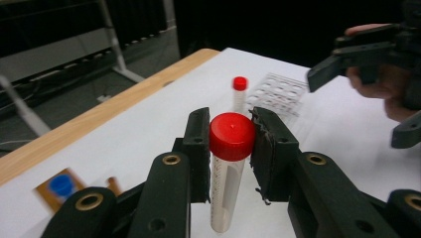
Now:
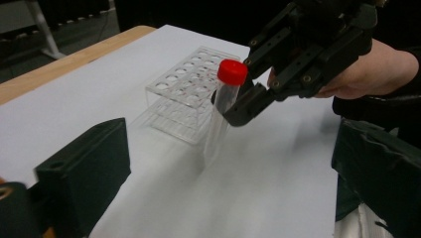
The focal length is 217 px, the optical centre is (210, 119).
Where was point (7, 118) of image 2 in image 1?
[110, 134]
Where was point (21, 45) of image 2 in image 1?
[97, 63]
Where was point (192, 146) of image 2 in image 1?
hidden
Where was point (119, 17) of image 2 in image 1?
[179, 39]
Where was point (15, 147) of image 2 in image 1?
[118, 159]
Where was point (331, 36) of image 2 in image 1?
out of view
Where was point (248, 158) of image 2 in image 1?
hidden
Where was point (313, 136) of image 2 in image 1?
[390, 166]
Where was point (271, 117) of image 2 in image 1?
[341, 143]
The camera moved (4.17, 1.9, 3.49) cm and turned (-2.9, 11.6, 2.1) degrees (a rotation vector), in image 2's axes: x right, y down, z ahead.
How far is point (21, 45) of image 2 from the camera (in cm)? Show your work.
In image 1: (97, 63)
Lens distortion: small
Without the rotation = (97, 63) rotated by (2.9, -11.6, -2.1) degrees = (28, 48)
Disparity in x = 28 - 21 = 7 px, too small to triangulate
Depth by eye ≈ 172.2 cm
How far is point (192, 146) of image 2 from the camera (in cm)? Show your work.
In image 1: hidden, so can't triangulate
Depth by eye ≈ 31.2 cm
